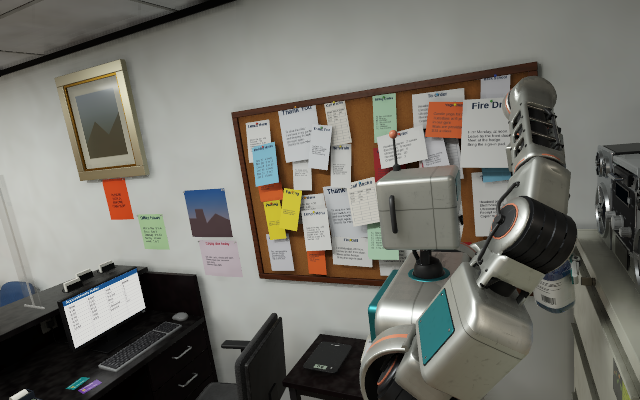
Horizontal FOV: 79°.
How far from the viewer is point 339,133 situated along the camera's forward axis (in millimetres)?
1761

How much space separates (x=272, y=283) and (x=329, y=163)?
2.531ft

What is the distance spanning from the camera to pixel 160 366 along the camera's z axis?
6.876 feet

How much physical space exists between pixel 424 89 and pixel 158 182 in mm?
1624

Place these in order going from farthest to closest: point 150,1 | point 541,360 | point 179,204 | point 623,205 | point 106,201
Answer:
point 106,201 → point 179,204 → point 150,1 → point 541,360 → point 623,205

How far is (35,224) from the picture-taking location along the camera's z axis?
9.867 ft

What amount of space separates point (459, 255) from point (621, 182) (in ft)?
1.575

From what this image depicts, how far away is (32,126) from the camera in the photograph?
107.97 inches

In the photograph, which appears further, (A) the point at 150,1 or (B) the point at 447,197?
(A) the point at 150,1

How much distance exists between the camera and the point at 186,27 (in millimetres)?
2008

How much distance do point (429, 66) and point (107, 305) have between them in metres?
2.043

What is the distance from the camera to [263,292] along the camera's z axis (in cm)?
219.6

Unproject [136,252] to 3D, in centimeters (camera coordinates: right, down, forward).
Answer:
(-120.9, 34.6, 258.0)

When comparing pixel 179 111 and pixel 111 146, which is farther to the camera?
pixel 111 146

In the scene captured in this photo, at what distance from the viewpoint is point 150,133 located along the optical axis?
2283 mm

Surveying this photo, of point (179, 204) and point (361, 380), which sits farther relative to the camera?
point (179, 204)

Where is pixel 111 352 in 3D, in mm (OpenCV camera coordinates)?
(-1116, 816, 2096)

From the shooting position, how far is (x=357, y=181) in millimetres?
1769

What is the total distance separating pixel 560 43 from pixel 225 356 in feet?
7.717

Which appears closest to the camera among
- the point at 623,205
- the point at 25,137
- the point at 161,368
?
the point at 623,205

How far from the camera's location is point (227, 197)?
2150mm

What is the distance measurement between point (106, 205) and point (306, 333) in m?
1.581

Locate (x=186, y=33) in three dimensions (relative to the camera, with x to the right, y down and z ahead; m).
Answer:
(-0.687, -0.857, 2.017)
